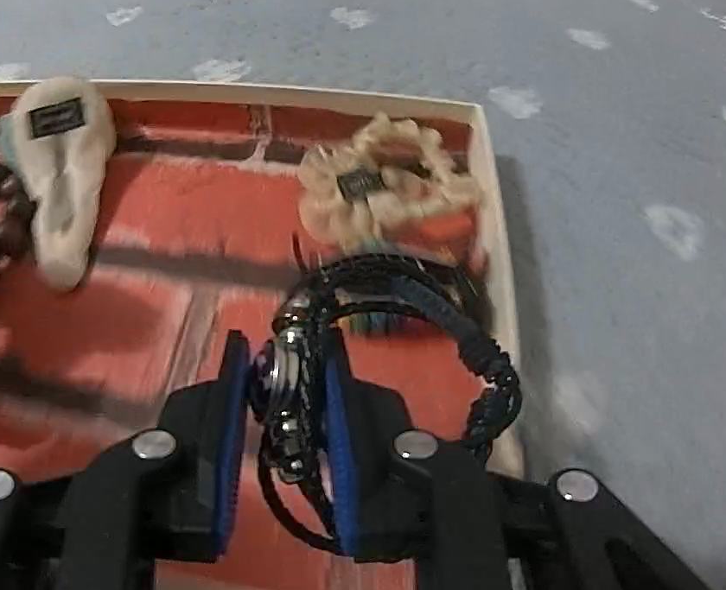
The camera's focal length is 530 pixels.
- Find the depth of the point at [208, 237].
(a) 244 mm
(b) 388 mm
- a
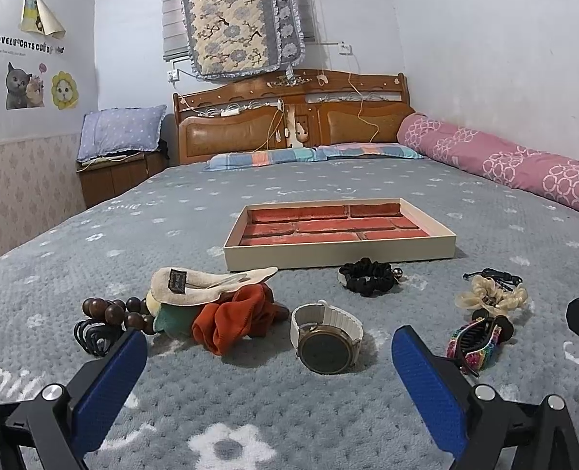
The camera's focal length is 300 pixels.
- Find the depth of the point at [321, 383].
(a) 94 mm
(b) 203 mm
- b
